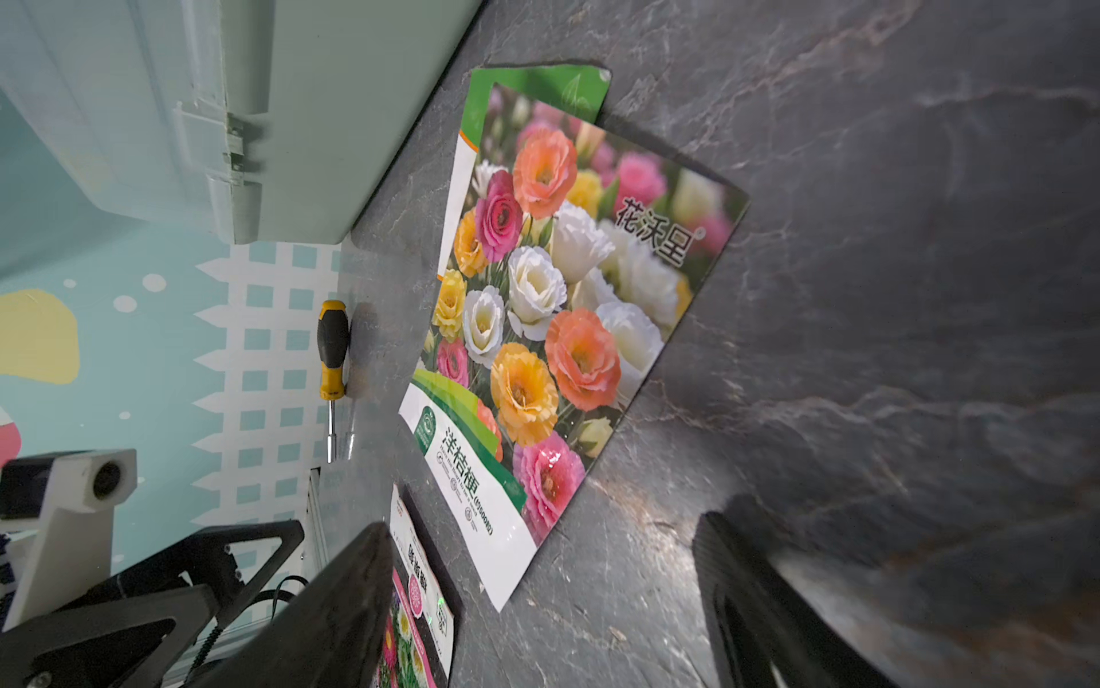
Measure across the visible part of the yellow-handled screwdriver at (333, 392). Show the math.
Real span ≈ 18.8 cm
Endpoints: (333, 300), (333, 460)
Span in the image = 460 - 300 = 160 px
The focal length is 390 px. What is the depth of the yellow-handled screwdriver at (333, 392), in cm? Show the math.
Distance = focal length * real span / span in the image = 390 * 18.8 / 160 = 45.8 cm
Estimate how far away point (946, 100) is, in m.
0.066
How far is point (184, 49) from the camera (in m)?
0.227
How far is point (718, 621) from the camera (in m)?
0.083
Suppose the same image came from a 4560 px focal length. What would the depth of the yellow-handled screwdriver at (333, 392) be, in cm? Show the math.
Distance = focal length * real span / span in the image = 4560 * 18.8 / 160 = 535.8 cm
